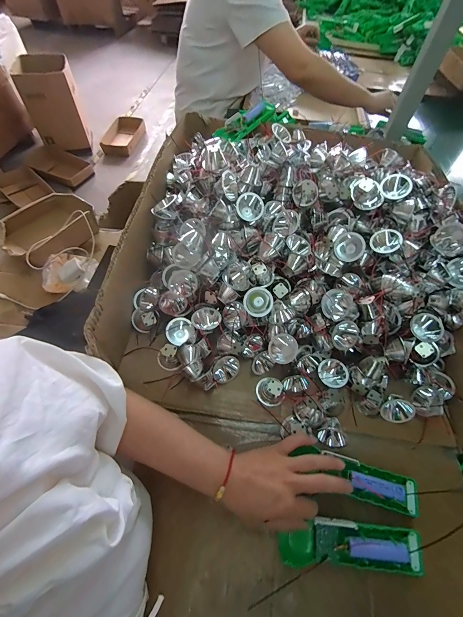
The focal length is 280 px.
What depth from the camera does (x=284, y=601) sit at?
302 millimetres

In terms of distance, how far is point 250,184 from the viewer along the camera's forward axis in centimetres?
45.1

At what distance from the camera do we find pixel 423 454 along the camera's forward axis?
0.368 m

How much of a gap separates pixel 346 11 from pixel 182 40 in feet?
2.898

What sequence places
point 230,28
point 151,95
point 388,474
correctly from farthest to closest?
point 151,95 > point 230,28 > point 388,474

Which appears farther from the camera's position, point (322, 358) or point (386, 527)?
point (322, 358)

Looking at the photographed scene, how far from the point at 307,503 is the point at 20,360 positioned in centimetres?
31.9

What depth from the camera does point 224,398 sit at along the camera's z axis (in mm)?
417

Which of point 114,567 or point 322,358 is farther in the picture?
point 322,358

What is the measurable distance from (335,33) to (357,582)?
1.616 m

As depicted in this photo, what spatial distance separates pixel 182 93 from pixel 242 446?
1.062m

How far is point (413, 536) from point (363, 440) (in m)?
0.106

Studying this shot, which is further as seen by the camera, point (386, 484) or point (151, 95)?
point (151, 95)

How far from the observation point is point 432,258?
414mm

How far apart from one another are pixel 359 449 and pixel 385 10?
162.1cm

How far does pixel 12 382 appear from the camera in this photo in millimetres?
188

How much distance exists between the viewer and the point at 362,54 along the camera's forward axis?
107.5cm

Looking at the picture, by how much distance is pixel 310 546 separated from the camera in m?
0.324

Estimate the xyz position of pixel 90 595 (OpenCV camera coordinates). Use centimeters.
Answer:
(-10.0, 20.4, 20.1)

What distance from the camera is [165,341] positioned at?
43.9cm

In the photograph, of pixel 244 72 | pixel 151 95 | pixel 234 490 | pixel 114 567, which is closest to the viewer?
pixel 114 567

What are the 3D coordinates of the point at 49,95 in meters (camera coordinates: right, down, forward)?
(-0.969, -1.135, 1.504)

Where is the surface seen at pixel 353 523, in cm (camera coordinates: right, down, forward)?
(14.0, 24.7, 32.5)
